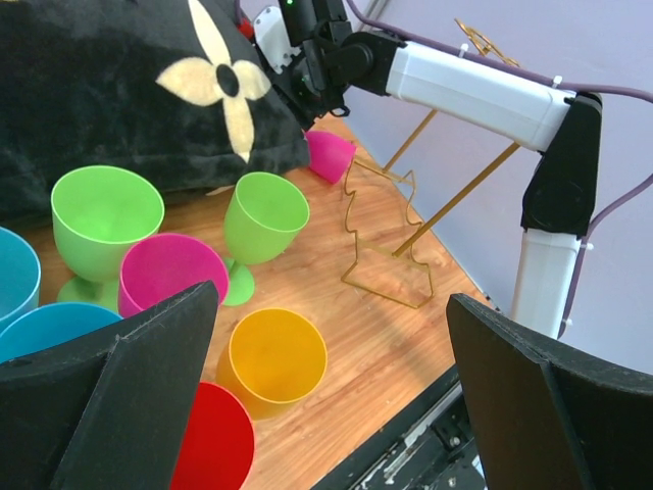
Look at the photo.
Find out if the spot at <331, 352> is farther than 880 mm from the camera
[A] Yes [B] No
B
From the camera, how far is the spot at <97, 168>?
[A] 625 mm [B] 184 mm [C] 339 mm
C
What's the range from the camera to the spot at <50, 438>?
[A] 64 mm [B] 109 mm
A
